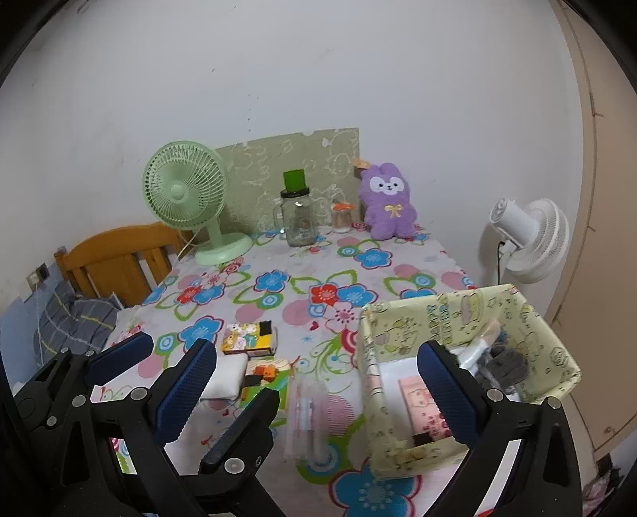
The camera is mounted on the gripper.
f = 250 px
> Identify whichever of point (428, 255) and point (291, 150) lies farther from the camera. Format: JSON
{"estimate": "point (291, 150)"}
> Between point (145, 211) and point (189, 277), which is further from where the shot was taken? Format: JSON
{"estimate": "point (145, 211)"}
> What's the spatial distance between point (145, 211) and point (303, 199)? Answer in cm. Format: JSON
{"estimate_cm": 58.0}
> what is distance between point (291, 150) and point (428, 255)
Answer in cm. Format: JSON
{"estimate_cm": 45.1}
